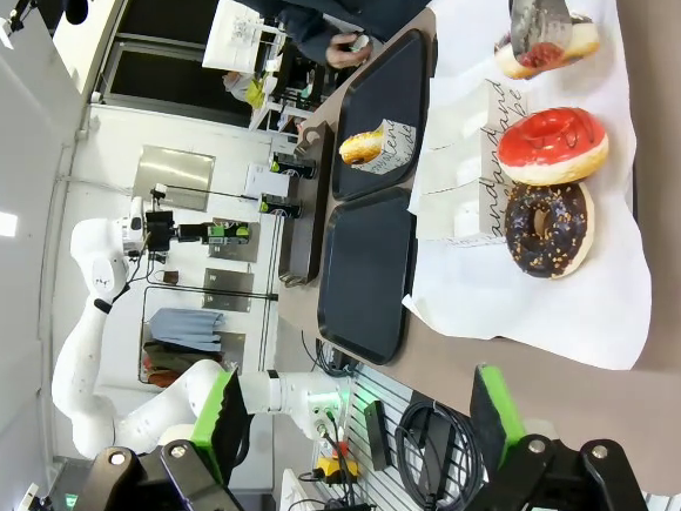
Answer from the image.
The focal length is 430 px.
1. Which of the surface at (620, 314) or the surface at (513, 159) is the shorter distance from the camera? Reply in plain English.
Going with the surface at (620, 314).
2. Which of the surface at (262, 391) or the surface at (81, 86) is the shorter distance from the camera? Reply in plain English.
Going with the surface at (262, 391).
3. How far is it from the surface at (385, 353) over to the surface at (81, 86) in m? Reply in plain English.
4.108 m
4. distance from camera to the surface at (405, 113) in m? Reply in plain English.
The depth is 0.560 m.
5. What is the distance between the camera and the surface at (406, 269) in m? Reply in plain English.
Roughly 0.538 m from the viewpoint.
6. Taking depth into account, what's the distance between the surface at (513, 159) and the surface at (262, 391) in m? Reply in plain English.
Straight line: 0.837 m.
7. please estimate depth for the surface at (385, 353)
Report lengths in m. Reply in plain English.
Roughly 0.574 m from the viewpoint.
